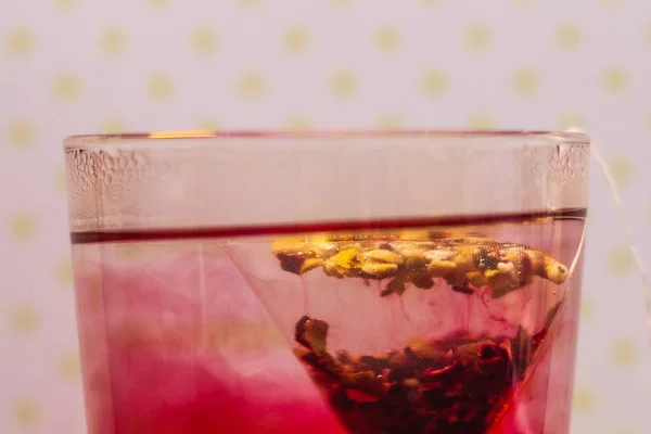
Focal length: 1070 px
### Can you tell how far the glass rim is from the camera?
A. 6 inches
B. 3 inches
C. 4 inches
A

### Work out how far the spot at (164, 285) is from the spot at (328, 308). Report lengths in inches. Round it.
1 inch.

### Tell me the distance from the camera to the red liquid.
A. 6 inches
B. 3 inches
A

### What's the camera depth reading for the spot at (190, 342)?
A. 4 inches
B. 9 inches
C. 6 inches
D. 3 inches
C

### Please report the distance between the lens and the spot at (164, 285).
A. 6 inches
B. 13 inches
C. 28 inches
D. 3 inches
A

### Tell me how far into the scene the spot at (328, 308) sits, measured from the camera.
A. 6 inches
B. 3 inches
A

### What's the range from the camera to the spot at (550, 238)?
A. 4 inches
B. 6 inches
B

